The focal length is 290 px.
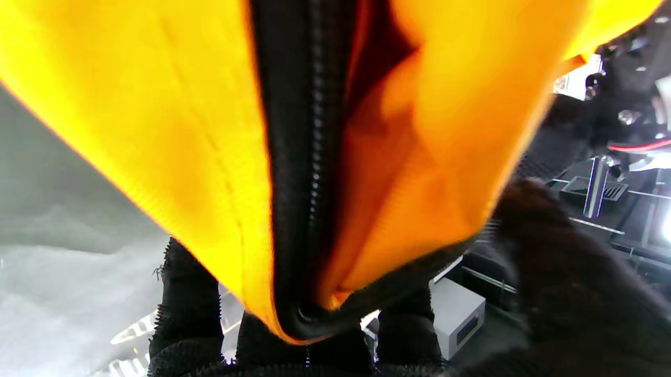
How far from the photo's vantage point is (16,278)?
408 millimetres

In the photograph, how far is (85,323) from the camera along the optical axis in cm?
48.0

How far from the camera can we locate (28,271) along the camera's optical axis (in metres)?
0.417

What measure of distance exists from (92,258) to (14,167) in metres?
0.172

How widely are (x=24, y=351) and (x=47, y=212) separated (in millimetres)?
216

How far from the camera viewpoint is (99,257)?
47.8cm

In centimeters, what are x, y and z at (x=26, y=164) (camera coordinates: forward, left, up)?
(41.5, 44.7, 4.0)

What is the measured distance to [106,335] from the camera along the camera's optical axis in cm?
50.6

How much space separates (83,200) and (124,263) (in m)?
0.127

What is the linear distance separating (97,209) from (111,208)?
19mm

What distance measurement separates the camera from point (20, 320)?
1.367 feet

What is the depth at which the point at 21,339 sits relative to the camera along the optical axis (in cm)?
42.0

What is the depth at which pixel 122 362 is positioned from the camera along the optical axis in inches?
21.10

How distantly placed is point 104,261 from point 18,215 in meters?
0.133

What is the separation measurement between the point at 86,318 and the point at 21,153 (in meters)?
0.282

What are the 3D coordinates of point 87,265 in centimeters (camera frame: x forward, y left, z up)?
(46.7, 39.8, -12.3)

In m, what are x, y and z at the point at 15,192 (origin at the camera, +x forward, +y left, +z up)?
(0.405, 0.453, -0.001)

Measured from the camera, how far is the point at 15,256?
40.5cm
